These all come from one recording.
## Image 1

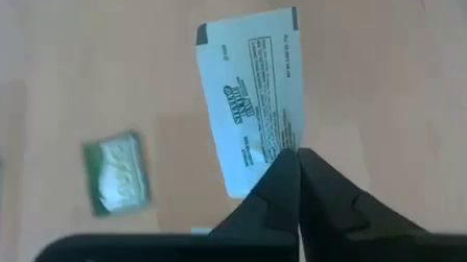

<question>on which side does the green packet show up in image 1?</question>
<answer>left</answer>
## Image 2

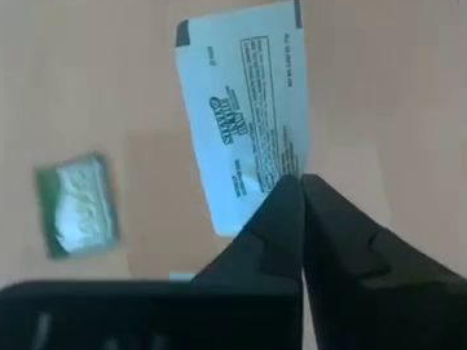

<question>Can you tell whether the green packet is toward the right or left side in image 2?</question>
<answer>left</answer>
